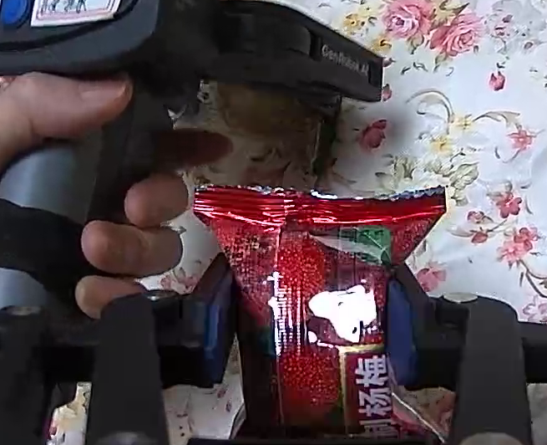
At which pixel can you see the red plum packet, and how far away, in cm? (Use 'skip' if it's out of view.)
(323, 289), 12.0 centimeters
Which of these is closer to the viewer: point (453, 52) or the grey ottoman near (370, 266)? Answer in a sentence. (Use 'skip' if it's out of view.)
skip
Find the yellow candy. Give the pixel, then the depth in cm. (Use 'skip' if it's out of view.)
skip
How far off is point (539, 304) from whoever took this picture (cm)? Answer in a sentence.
The distance between the camera and point (539, 304) comes out to 25.6 centimeters.
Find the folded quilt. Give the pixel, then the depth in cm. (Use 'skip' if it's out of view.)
skip
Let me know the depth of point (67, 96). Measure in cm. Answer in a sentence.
From where the picture was taken, point (67, 96) is about 15.6 centimeters away.
